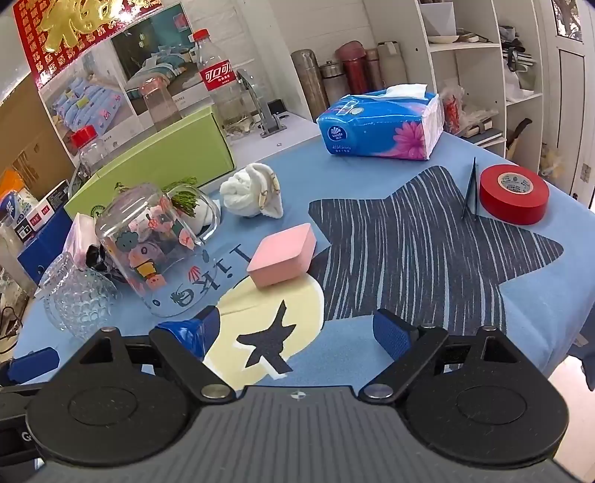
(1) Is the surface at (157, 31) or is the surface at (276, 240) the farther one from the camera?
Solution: The surface at (157, 31)
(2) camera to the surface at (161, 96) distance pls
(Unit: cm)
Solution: Approx. 42.6 centimeters
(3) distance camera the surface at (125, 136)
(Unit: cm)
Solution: Approx. 52.0 centimeters
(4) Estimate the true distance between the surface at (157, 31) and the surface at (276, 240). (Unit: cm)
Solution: Approx. 59.2 centimeters
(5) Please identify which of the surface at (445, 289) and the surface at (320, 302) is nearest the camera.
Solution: The surface at (445, 289)
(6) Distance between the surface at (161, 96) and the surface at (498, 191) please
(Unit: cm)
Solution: Approx. 54.5 centimeters
